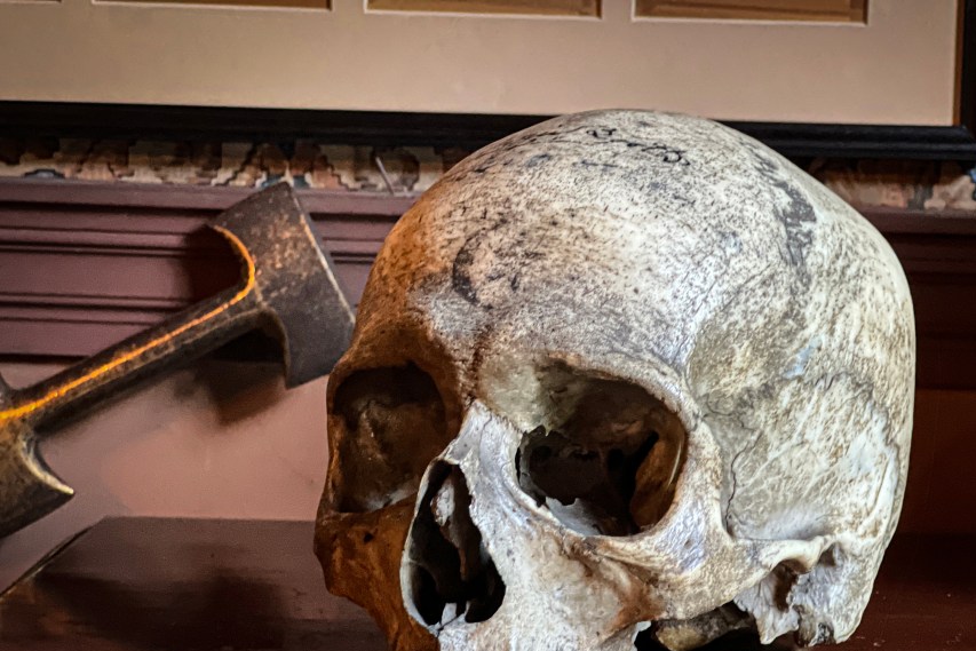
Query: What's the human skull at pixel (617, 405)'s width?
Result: 144 mm
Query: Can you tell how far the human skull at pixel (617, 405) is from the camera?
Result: 520 mm
